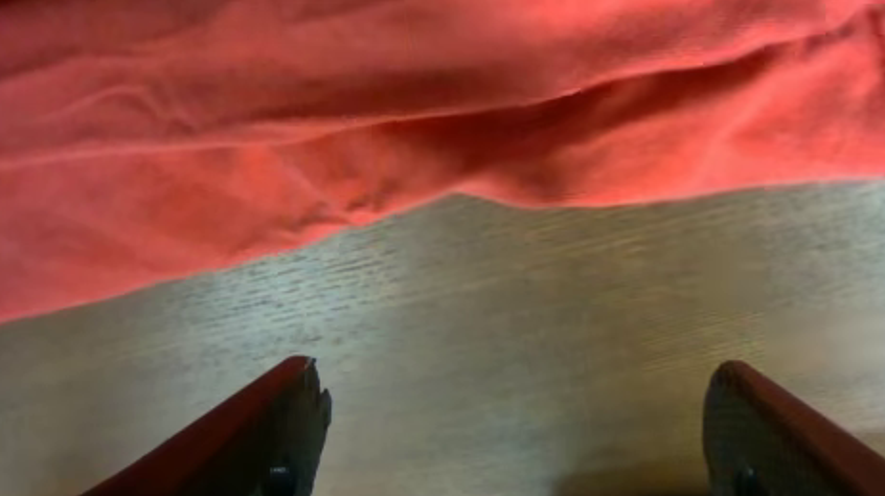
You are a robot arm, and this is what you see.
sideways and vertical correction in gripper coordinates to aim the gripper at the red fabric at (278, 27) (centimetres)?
5.7 cm left, 3.9 cm up
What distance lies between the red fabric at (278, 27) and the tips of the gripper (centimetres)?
10.3 cm
